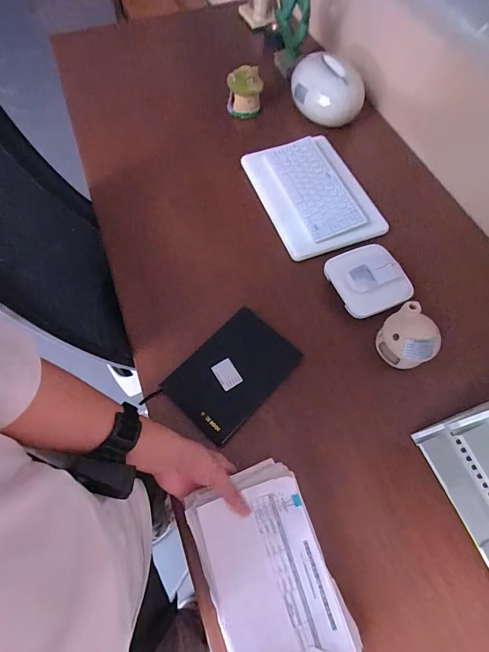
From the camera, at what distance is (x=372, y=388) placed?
593mm

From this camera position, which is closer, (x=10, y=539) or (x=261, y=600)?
(x=10, y=539)

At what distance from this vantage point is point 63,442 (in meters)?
0.366

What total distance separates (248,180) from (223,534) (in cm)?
75.1

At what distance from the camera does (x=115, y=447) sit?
1.289 ft

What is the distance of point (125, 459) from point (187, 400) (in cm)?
26.0

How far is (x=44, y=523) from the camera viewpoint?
27.3cm

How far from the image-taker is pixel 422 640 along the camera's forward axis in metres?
0.464

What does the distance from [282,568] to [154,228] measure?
2.775ft

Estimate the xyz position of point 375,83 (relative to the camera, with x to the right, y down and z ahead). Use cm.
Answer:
(37.8, -70.0, 97.3)

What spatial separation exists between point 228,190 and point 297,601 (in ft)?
3.055

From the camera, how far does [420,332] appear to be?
54.7 cm

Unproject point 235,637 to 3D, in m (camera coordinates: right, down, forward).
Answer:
(-0.011, 0.381, 0.411)

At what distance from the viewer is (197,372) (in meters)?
0.652

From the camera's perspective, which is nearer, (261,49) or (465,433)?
(465,433)

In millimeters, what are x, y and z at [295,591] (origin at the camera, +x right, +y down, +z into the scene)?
(65, 337, 429)

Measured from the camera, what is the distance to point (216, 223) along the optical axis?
952 millimetres

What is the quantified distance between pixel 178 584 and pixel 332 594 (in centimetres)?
86.2

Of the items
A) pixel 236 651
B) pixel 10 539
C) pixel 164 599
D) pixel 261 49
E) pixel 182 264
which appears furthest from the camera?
pixel 261 49

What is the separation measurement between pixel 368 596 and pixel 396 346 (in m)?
0.376

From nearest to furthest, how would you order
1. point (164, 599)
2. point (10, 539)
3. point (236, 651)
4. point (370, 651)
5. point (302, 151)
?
1. point (10, 539)
2. point (236, 651)
3. point (370, 651)
4. point (164, 599)
5. point (302, 151)

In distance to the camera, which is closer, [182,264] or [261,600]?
[261,600]

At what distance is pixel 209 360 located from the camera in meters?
0.651
